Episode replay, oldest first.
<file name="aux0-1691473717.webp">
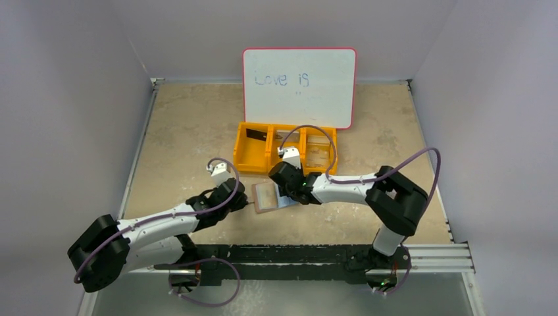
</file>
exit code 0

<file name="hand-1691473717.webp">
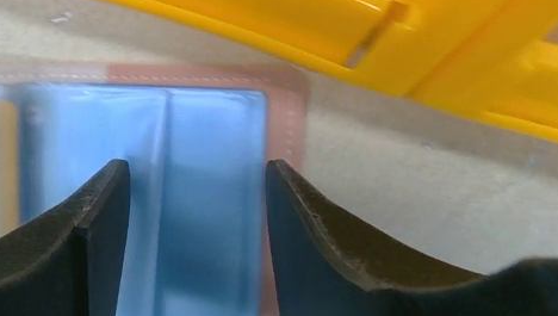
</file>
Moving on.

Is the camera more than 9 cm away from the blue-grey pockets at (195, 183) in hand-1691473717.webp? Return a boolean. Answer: True
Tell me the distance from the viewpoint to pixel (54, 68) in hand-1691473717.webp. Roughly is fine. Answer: 14 cm.
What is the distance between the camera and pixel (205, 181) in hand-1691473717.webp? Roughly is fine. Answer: 16 cm.
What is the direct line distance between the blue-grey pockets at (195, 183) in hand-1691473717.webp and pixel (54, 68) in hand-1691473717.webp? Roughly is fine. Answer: 5 cm.
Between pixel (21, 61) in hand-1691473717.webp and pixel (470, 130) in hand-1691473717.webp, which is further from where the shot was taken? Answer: Pixel (470, 130) in hand-1691473717.webp.
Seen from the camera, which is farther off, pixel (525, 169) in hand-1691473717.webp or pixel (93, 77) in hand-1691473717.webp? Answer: Pixel (525, 169) in hand-1691473717.webp.
